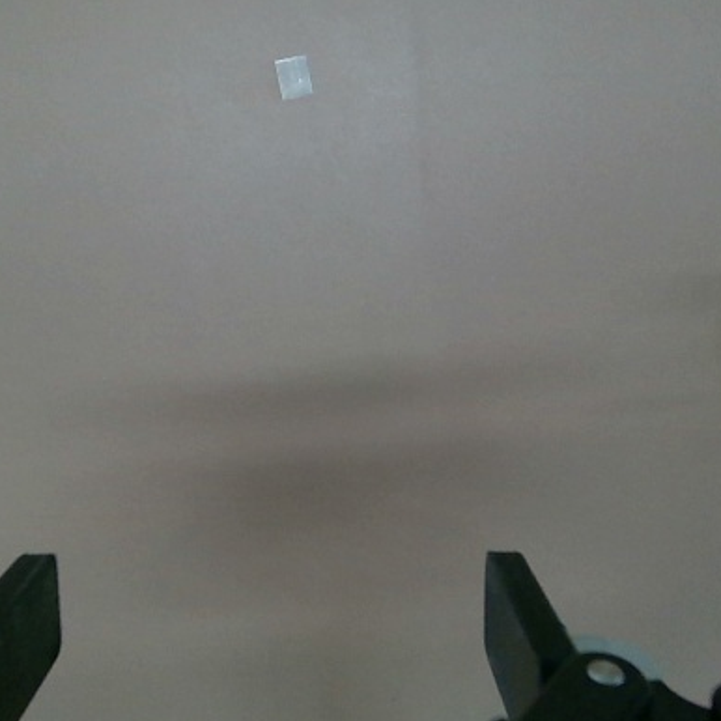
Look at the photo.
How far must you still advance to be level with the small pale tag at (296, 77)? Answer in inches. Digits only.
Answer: 15.8
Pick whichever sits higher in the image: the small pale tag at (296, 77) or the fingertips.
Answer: the small pale tag at (296, 77)
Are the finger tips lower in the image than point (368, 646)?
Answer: no
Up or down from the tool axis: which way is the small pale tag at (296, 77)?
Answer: up
